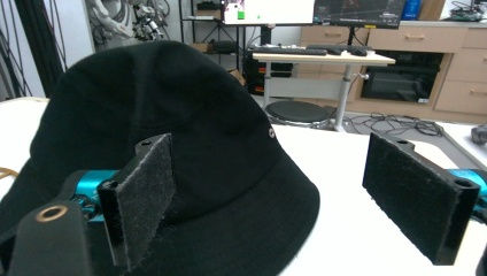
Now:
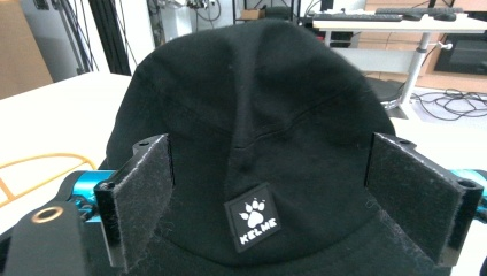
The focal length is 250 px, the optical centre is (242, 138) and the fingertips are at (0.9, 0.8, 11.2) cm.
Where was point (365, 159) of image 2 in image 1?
[248, 143]
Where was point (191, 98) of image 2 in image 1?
[108, 100]
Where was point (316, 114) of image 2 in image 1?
[209, 110]
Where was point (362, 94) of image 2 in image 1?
[237, 93]
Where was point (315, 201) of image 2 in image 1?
[208, 175]
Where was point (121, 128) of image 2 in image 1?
[46, 127]
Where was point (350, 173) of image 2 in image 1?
[238, 154]
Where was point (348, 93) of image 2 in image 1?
[228, 93]
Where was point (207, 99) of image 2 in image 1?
[120, 100]
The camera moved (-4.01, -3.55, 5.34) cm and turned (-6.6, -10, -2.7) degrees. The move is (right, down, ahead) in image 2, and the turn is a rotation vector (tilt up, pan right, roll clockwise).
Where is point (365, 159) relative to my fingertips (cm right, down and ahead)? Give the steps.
Match in image 1: (248, 143)
Lens distortion: small
Without the rotation = (248, 143) rotated by (6.6, 10, 2.7) degrees = (293, 115)
Parallax in x = 293 − 365 = -72 px
Pixels from centre = 293 − 242 = 51 px
Depth = (focal length × move right − pixels from centre × move ahead) / parallax = (250 × (-4.01) − 51 × 5.34) / (-72) = (-1002.5 − 272.34) / (-72) = -1274.84 / (-72) = 17.7 cm
Right of the camera = (x − centre x) × depth / focal length = (365 − 242) × 17.7 / 250 = 8.7 cm
Down from the camera = (y − centre y) × depth / focal length = (159 − 138) × 17.7 / 250 = 1.5 cm
Offset = (right, down, depth) − fingertips = (8.7, 1.5, 17.7) − (0.9, 0.8, 11.2) = (7.8, 0.7, 6.5) cm
If I closed now, would that point be between the fingertips? no
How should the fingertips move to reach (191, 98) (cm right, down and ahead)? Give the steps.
Match in image 1: (108, 100)
Lens distortion: small
Without the rotation = (108, 100) rotated by (6.6, 10, 2.7) degrees = (160, 69)
Parallax in x = 160 − 191 = -31 px
Pixels from centre = 160 − 242 = -82 px
Depth = (focal length × move right − pixels from centre × move ahead) / parallax = (250 × (-4.01) − (-82) × 5.34) / (-31) = (-1002.5 − (-437.88)) / (-31) = -564.62 / (-31) = 18.2 cm
Right of the camera = (x − centre x) × depth / focal length = (191 − 242) × 18.2 / 250 = -3.7 cm
Down from the camera = (y − centre y) × depth / focal length = (98 − 138) × 18.2 / 250 = -2.9 cm
Offset = (right, down, depth) − fingertips = (-3.7, -2.9, 18.2) − (0.9, 0.8, 11.2) = (-4.6, -3.7, 7.0) cm
If I closed now, would that point be between the fingertips? no
